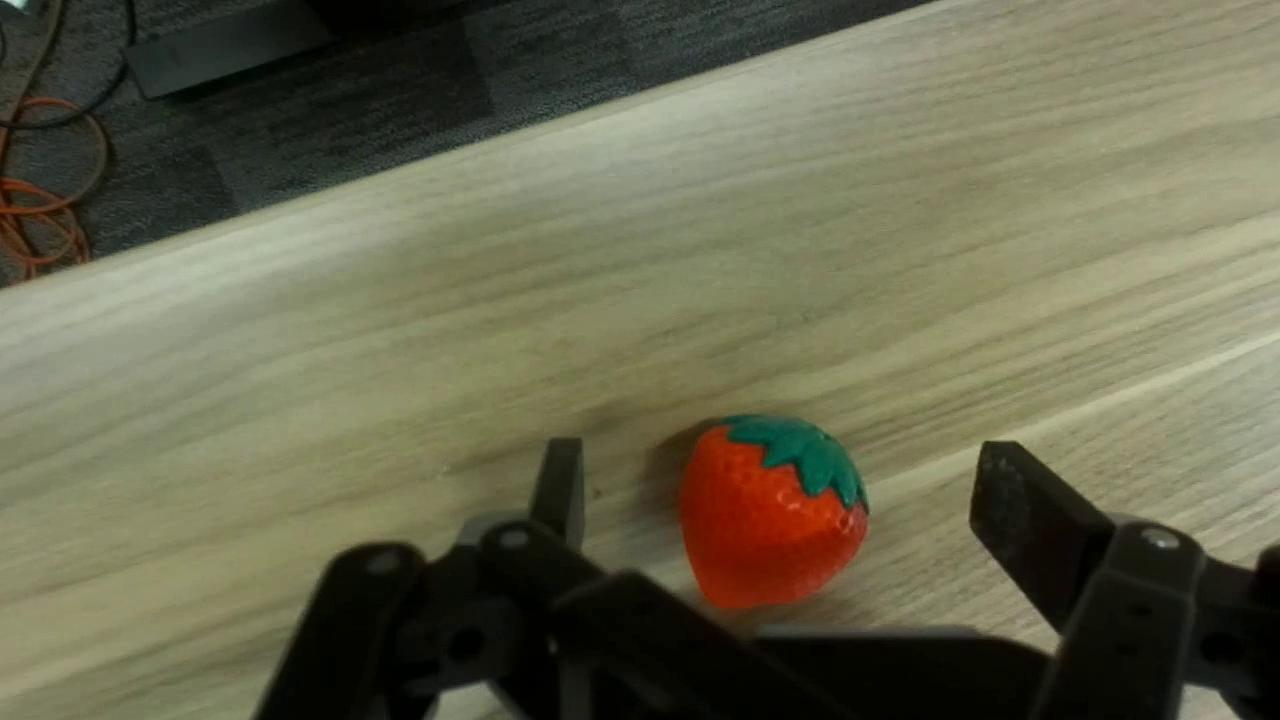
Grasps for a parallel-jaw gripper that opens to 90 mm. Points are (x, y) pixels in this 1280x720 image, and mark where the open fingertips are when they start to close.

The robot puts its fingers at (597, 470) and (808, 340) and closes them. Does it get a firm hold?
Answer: No

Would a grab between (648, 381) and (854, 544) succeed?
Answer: Yes

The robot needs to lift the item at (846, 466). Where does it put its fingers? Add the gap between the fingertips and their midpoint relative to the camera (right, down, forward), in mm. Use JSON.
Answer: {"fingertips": [[646, 588], [843, 398]], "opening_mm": 72, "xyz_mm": [27, 34, 194]}

